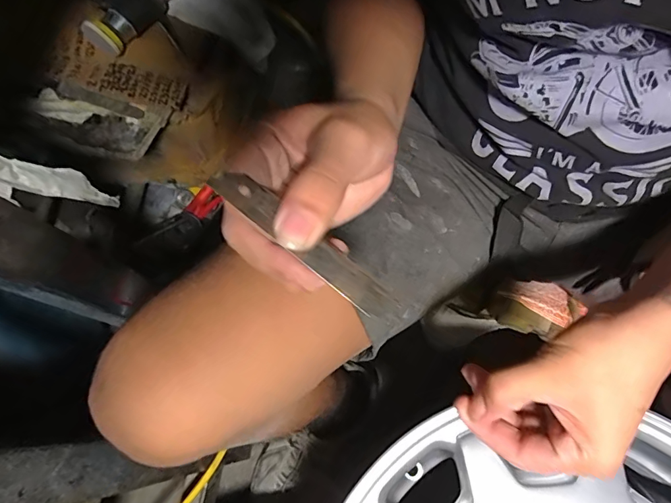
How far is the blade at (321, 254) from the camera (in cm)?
19.1
